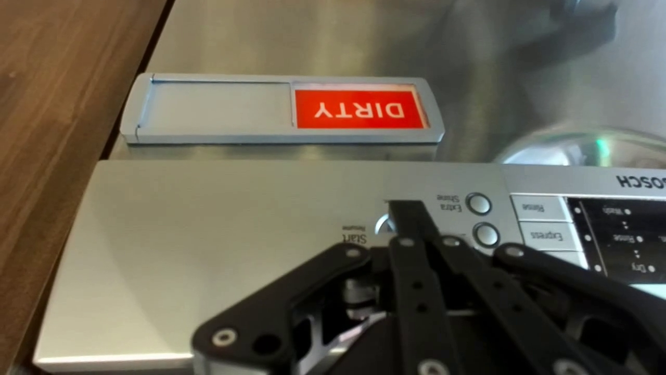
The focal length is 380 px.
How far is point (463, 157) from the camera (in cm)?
22.1
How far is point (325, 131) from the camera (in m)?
0.21
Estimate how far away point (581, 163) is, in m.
0.23
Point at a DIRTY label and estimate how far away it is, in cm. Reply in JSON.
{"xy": [361, 110], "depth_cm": 22.8}
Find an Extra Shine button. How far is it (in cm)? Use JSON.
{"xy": [478, 204], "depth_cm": 18.7}
